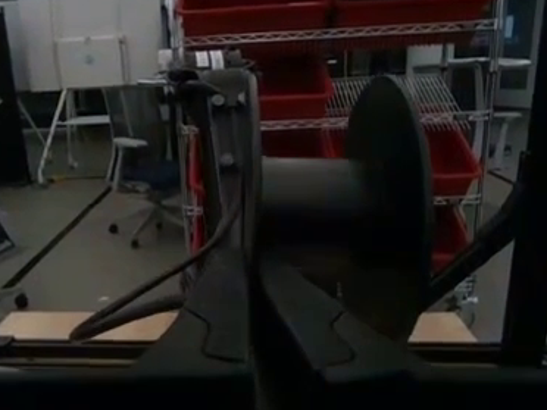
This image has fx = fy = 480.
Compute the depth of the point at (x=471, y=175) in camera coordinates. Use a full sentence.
Seen from the camera, the point at (x=471, y=175) lies at a depth of 1.96m.

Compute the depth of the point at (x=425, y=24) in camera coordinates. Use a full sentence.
Along the camera's viewing axis, the point at (x=425, y=24) is 1.83m out.

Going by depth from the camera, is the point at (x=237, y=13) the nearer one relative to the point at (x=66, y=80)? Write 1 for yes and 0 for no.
1

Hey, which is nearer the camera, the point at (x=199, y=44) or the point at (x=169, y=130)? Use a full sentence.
Depth-wise, of the point at (x=199, y=44) and the point at (x=169, y=130), the nearer is the point at (x=199, y=44).

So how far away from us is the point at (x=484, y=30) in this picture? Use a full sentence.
Along the camera's viewing axis, the point at (x=484, y=30) is 1.84m out.

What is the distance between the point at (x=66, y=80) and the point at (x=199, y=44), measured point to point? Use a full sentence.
The actual distance between the point at (x=66, y=80) and the point at (x=199, y=44) is close to 3.61m.

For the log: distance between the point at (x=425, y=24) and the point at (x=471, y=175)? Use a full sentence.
Measured point to point, the point at (x=425, y=24) and the point at (x=471, y=175) are 0.61m apart.

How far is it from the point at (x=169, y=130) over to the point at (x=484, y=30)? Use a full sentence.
distance from the point at (x=169, y=130) to the point at (x=484, y=30) is roughly 2.06m

